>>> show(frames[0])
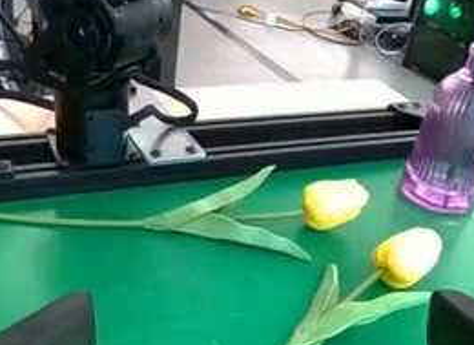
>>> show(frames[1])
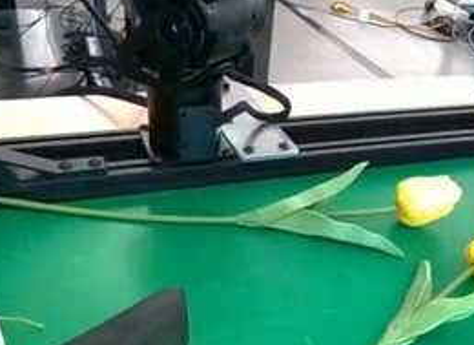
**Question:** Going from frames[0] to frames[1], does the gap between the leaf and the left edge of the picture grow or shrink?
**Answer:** grow

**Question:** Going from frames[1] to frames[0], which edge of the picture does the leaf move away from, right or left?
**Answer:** right

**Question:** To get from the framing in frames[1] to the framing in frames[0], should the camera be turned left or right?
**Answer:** right

